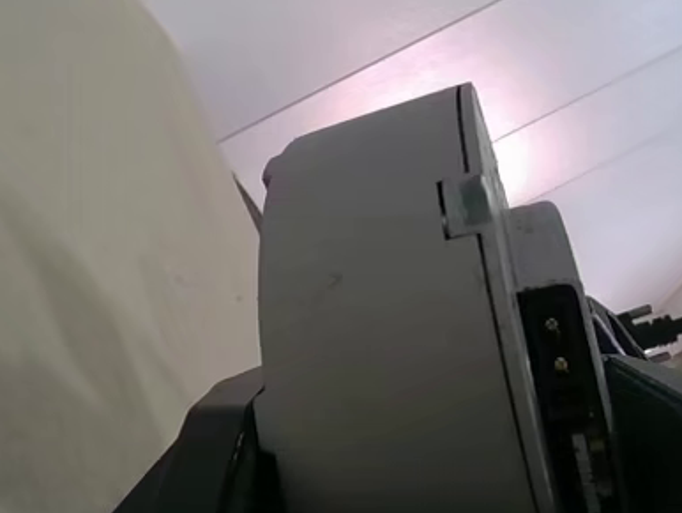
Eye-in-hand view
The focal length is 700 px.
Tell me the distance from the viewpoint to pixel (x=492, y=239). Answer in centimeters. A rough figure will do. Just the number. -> 8
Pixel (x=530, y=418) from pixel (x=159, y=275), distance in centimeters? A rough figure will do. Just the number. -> 27
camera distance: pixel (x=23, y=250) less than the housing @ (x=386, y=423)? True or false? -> false
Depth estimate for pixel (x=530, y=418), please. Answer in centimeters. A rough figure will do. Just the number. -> 7
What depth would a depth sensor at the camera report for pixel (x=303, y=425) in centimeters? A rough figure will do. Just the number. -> 8
